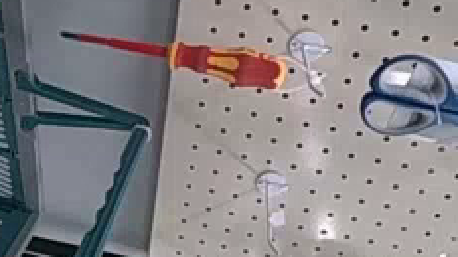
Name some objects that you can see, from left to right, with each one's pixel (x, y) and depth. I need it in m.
1. red yellow screwdriver: [237, 66], 0.364 m
2. white pegboard hook: [271, 184], 0.504 m
3. white pegboard hook: [306, 46], 0.428 m

